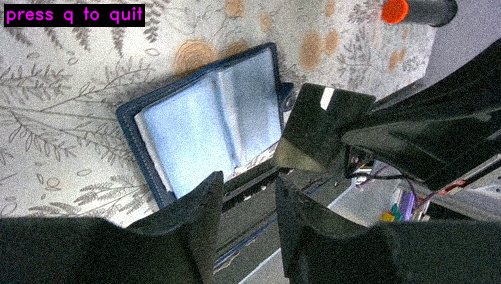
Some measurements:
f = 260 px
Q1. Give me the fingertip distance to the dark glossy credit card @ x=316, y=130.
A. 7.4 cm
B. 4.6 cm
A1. A. 7.4 cm

